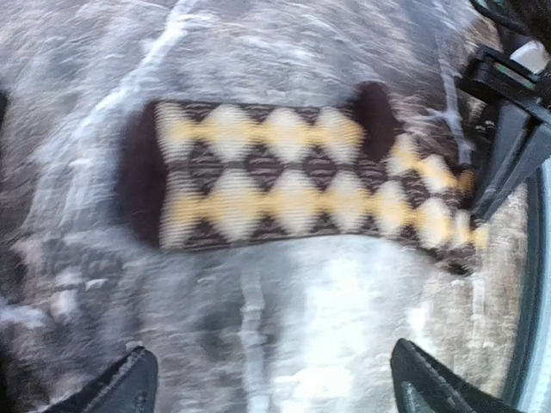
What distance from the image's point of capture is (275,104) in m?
0.163

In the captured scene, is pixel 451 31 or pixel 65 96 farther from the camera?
pixel 451 31

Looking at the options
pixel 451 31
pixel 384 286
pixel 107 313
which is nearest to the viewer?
pixel 107 313

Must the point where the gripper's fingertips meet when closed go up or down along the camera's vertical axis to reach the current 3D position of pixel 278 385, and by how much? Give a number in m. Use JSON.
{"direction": "down", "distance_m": 0.039}

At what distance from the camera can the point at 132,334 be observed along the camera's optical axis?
124 millimetres

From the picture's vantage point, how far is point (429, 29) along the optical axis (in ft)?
0.724

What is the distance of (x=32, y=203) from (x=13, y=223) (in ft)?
0.054

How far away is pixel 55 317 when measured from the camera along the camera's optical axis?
0.378 ft

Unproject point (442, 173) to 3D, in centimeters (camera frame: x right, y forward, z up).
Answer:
(11.6, 17.3, 2.3)

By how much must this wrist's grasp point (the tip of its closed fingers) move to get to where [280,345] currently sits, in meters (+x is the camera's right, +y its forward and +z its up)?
(0.004, 0.048, -0.016)

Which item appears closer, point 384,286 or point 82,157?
point 82,157

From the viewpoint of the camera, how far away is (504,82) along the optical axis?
5.12 inches

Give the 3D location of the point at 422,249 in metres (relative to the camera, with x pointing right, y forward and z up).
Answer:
(0.098, 0.170, -0.026)

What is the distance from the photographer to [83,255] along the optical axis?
0.125 m

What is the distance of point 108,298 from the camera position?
12.5 centimetres

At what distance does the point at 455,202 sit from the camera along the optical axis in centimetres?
16.5

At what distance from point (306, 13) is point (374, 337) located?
0.223m

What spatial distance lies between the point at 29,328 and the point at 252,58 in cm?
20.1

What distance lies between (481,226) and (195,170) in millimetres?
181

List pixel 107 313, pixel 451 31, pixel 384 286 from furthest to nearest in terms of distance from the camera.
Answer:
pixel 451 31 > pixel 384 286 > pixel 107 313

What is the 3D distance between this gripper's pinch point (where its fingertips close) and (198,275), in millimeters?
61

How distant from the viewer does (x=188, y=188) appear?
0.135m

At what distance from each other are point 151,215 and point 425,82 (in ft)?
0.724

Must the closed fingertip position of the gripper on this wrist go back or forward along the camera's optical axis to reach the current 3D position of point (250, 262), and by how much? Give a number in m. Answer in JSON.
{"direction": "forward", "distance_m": 0.052}

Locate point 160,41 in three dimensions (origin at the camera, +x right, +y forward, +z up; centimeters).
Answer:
(-6.6, 15.4, 10.2)

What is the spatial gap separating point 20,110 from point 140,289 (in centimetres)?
13.0
